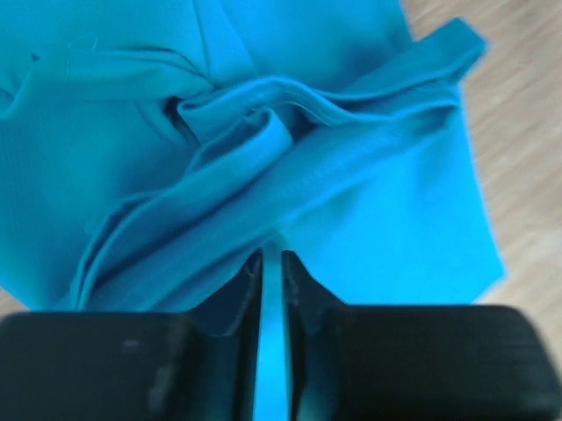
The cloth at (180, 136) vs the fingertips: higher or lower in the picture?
higher

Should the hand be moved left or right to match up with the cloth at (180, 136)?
left

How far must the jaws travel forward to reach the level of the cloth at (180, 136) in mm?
30

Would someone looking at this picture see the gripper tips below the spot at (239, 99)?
yes

